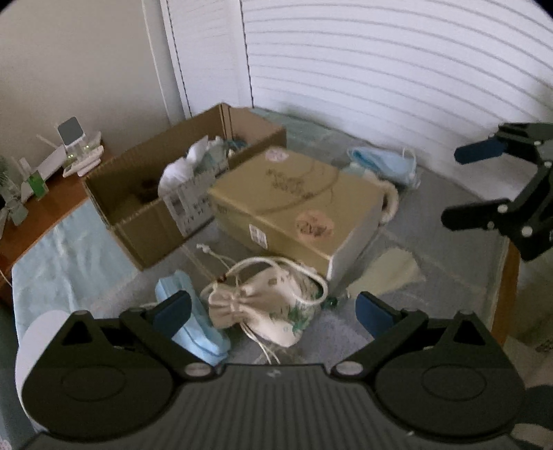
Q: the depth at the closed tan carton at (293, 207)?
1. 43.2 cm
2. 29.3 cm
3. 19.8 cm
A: 3
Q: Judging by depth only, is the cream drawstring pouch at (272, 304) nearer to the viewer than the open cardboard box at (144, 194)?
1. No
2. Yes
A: 2
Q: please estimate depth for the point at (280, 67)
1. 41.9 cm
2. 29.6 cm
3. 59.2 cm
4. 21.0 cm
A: 1
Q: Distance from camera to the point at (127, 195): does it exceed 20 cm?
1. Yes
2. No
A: 1
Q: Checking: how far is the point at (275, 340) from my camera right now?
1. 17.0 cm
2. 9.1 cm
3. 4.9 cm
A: 1
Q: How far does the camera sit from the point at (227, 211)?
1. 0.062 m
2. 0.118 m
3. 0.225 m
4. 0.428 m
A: 3
